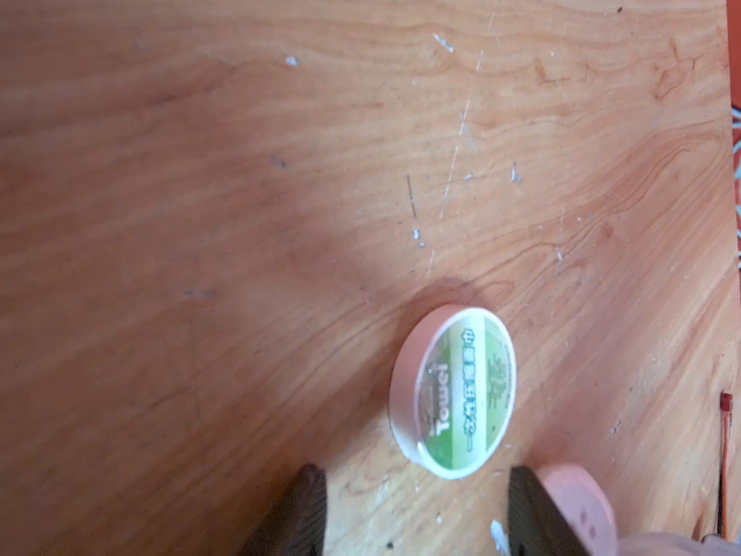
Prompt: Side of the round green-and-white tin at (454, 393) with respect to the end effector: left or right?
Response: Right, judging by the image.

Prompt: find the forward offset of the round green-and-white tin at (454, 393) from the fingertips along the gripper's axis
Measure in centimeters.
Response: Around 2.2 cm forward.

